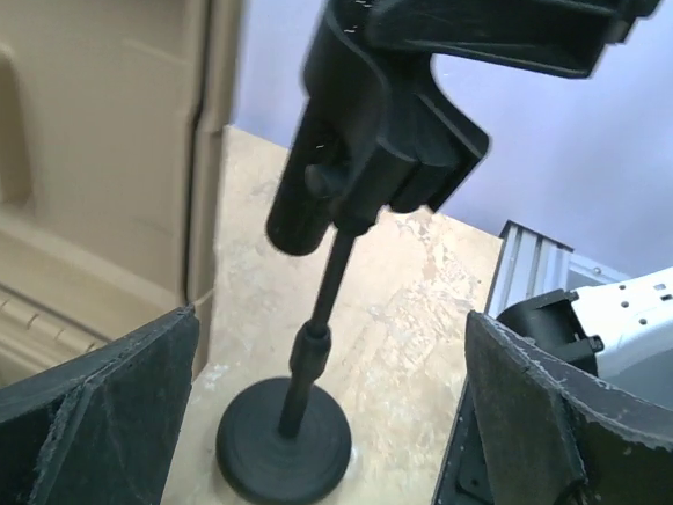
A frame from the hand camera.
- After going 10 centimetres forward, am I still short of the stand at (284, 431)?
- No.
- teleop check: sideways distance from claw to the stand at (284, 431) in cm?
- 4.9 centimetres to the left.
